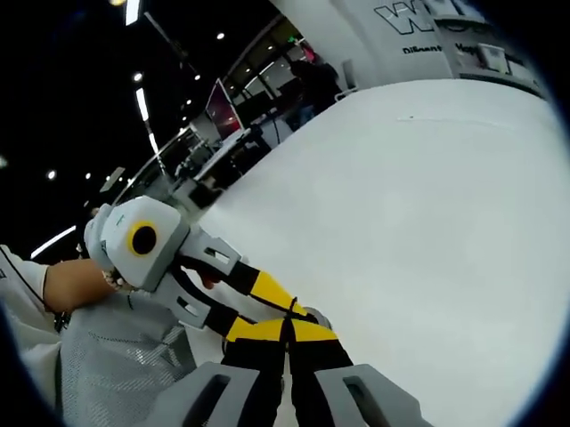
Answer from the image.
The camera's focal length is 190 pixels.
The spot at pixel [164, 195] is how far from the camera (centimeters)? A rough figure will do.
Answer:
394 centimeters
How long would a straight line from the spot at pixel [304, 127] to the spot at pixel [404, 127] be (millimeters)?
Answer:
469 millimeters
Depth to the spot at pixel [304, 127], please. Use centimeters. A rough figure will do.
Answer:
68 centimeters
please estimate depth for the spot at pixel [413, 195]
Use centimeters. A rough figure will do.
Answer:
18 centimeters
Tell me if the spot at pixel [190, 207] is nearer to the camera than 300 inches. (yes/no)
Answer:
yes
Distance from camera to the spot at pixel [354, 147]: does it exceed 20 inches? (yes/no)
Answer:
no
